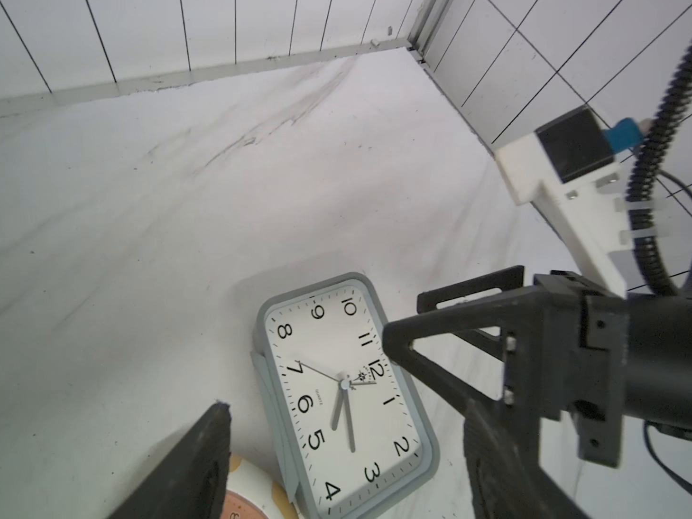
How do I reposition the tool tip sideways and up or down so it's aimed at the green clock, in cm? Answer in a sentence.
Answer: Adjust 0.9 centimeters to the right and 11.6 centimeters down.
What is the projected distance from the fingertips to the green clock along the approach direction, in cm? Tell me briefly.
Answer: 7.0 centimeters along the approach axis.
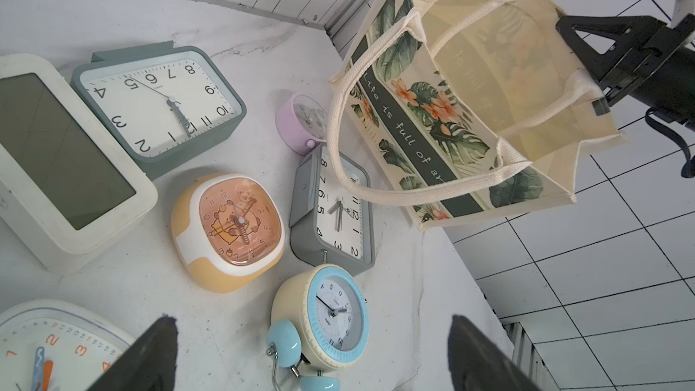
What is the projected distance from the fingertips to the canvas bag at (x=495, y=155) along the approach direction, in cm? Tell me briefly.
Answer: 21.6 centimeters along the approach axis.
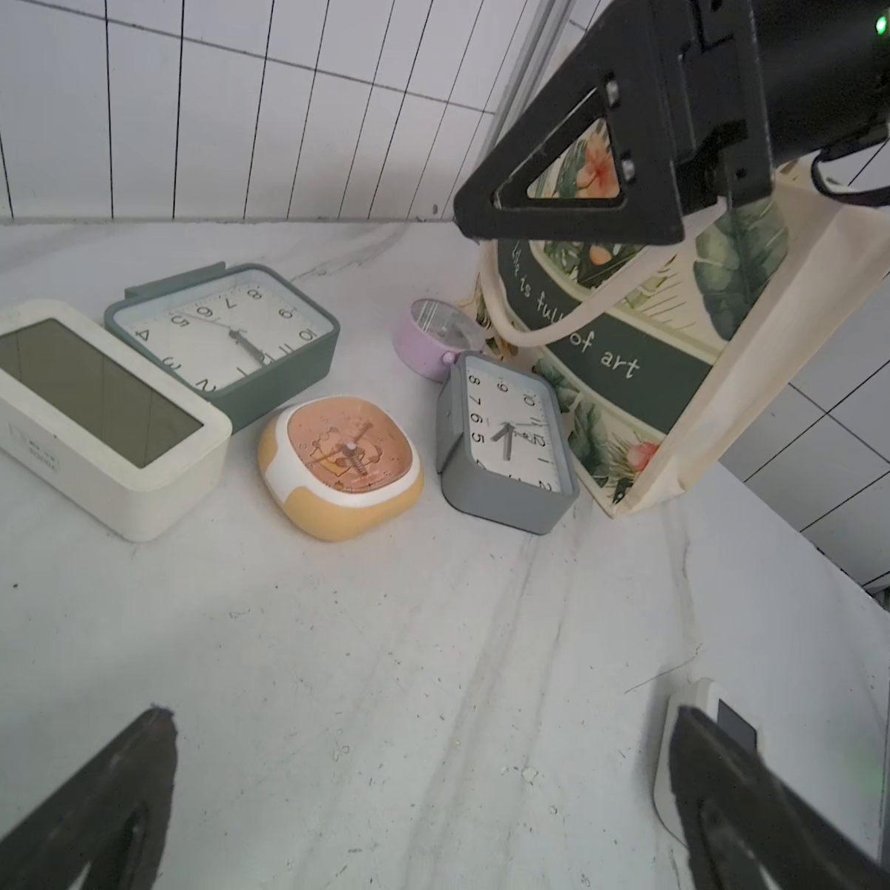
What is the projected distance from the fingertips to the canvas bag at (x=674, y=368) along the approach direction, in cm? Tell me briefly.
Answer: 29.8 centimeters along the approach axis.
